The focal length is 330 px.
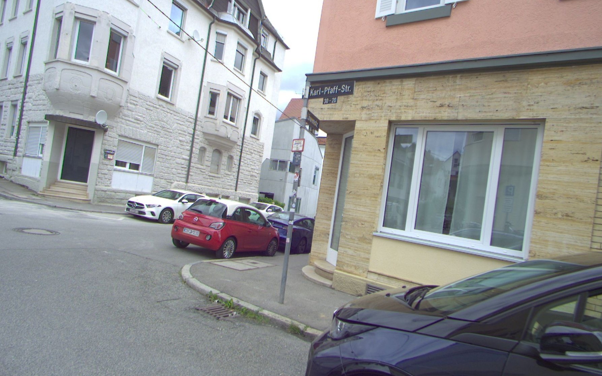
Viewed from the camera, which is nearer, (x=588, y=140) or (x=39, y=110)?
(x=588, y=140)

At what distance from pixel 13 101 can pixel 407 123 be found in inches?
802

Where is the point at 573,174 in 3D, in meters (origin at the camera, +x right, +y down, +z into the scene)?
(3.69, -0.17, 4.55)

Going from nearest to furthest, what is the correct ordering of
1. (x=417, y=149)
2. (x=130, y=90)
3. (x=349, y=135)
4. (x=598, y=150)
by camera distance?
(x=598, y=150) < (x=417, y=149) < (x=349, y=135) < (x=130, y=90)

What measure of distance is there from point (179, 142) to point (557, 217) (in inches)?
687

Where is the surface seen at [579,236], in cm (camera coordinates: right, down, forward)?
(370, 62, 444)

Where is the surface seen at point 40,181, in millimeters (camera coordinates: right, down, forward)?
(-11173, -273, 14155)

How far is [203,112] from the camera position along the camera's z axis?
19793 mm

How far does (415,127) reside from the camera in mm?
5983

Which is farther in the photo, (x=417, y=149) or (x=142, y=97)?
(x=142, y=97)

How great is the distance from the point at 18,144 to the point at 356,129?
17481mm

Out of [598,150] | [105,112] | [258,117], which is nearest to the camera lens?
[598,150]

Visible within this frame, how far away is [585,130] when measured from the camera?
14.8 ft

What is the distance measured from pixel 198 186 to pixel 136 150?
456cm

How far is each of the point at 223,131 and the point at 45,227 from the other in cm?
1328

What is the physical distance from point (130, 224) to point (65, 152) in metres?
6.15

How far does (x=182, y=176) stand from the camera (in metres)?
18.9

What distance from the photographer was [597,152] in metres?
4.40

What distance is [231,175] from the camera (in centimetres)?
2273

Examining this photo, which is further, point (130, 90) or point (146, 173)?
point (146, 173)

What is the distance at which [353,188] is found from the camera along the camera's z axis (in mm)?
6250

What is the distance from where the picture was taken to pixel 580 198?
447 centimetres

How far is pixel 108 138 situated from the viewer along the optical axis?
48.7ft
